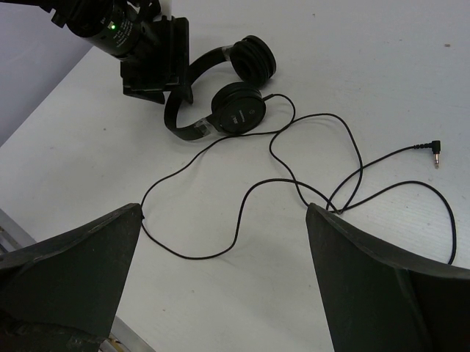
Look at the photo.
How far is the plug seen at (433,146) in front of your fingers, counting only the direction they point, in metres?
0.133 m
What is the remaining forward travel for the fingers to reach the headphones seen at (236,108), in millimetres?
211 mm
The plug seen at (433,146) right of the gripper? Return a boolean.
True
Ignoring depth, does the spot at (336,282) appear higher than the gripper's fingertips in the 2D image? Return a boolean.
False
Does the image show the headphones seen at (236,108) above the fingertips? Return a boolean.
True
